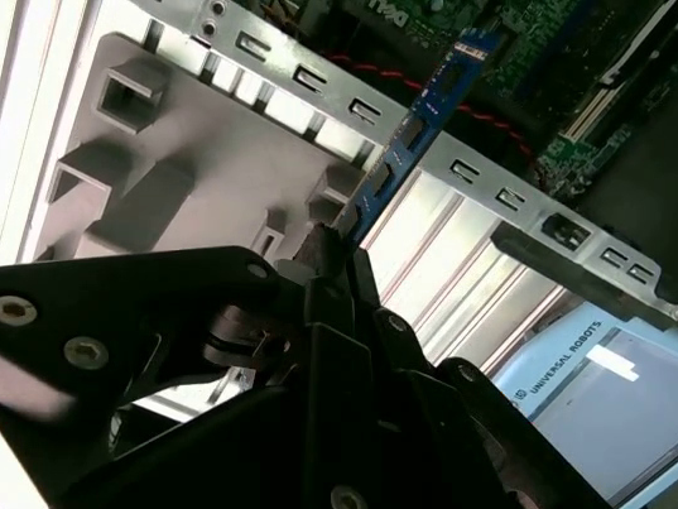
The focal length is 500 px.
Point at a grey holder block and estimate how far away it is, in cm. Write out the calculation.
Position in the image: (128, 104)
Edge pixels: (103, 86), (160, 103)
Size in pixels = √((160 − 103)² + (103 − 86)²) = 59 px
Actual size ≈ 3.9 cm
Distance = focal length × actual size / size in pixels = 500 × 3.9 / 59 = 33.1 cm
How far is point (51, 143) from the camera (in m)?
0.355
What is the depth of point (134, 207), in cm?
28.1
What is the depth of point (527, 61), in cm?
30.5
